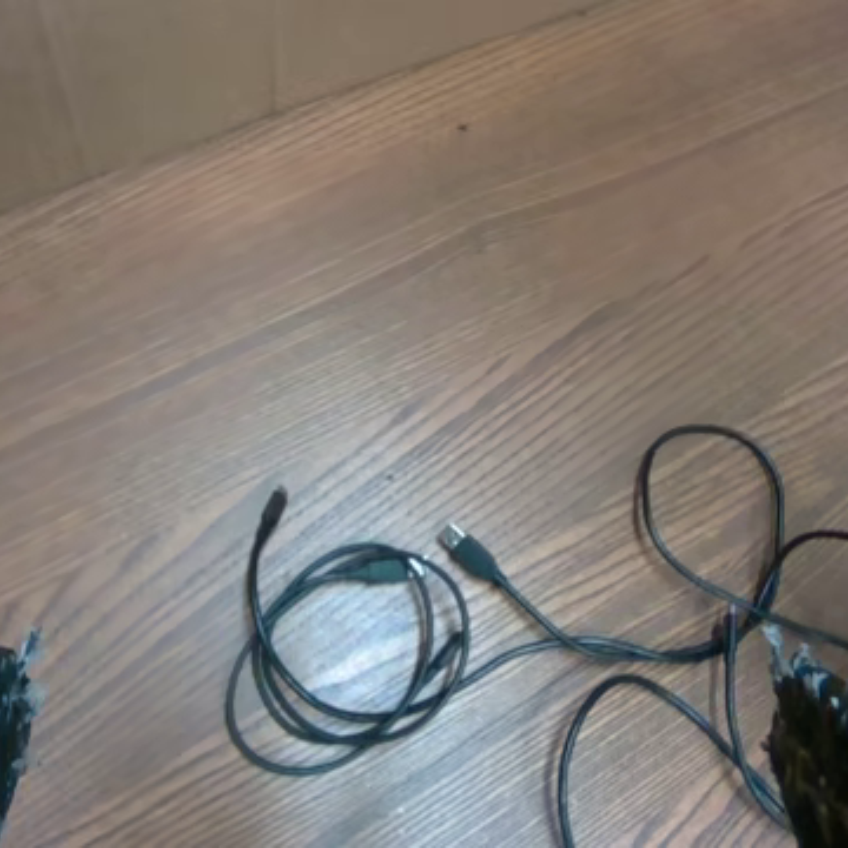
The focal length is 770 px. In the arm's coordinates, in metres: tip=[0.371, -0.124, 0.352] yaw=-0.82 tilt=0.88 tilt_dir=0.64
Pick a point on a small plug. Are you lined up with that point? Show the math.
Small plug: at (467, 552)
Spot straight below the gripper: (314, 747)
Offset right in the image ≈ 0.087 m
Offset up in the image ≈ 0.112 m
Image right, in the arm's axes = (cos(yaw), sin(yaw)) = (cos(-0.82), sin(-0.82)) = (0.682, -0.731)
Image up, in the arm's axes = (-sin(yaw), cos(yaw)) = (0.731, 0.682)
Move = offset right · image right + offset up · image up = 0.087 · (0.682, -0.731) + 0.112 · (0.731, 0.682) = (0.141, 0.013) m
Target = tip + move = (0.371, -0.124) + (0.141, 0.013) = (0.512, -0.111) m
Distance to move = √(0.141² + 0.013²) = 0.142 m
Lined up (within 0.02 m)? 0.142 ≥ 0.02, so no
